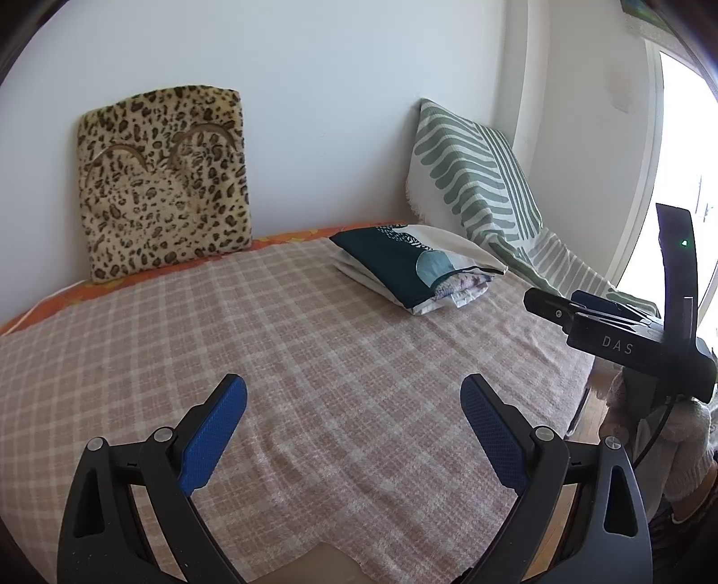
dist the surface at x=573, y=205 to the surface at x=509, y=226 (centimeters):
66.3
far object the surface at x=550, y=159 vs the surface at x=509, y=226:
surface at x=550, y=159
true distance the surface at x=475, y=173 to the surface at x=550, y=159 (centimeters):
82.0
depth of the surface at x=135, y=306 (centimeters):
33.5
depth reading for the surface at x=367, y=400 (centimeters):
27.4
